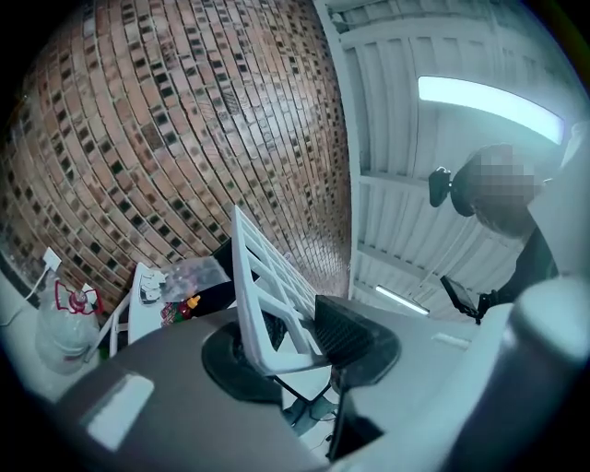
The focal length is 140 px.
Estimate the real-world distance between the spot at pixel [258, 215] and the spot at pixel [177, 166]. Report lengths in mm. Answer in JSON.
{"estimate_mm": 476}
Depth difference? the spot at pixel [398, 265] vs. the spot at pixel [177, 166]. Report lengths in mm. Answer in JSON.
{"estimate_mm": 1713}
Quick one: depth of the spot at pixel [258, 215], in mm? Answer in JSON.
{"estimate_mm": 792}
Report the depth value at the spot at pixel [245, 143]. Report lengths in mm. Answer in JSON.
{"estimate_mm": 579}
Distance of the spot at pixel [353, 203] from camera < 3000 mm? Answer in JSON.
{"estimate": true}
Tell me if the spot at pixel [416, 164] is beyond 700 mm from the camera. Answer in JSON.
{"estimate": true}
